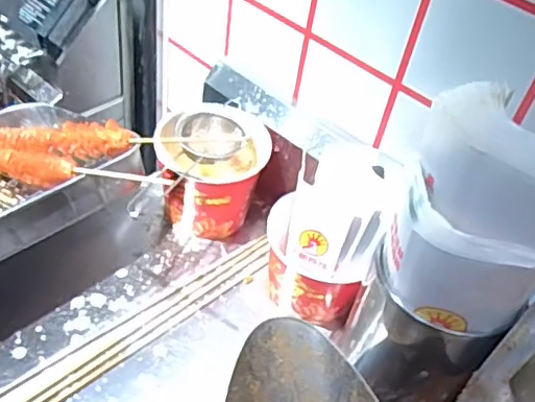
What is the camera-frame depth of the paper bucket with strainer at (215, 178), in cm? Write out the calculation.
Edges: (213, 103), (213, 240)
True size across the view ≈ 16.3 cm
Apparent size = 240 - 103 = 137 px
Focal length ≈ 600 px
Distance from the camera = focal length * true size / apparent size = 600 * 16.3 / 137 = 71.4 cm
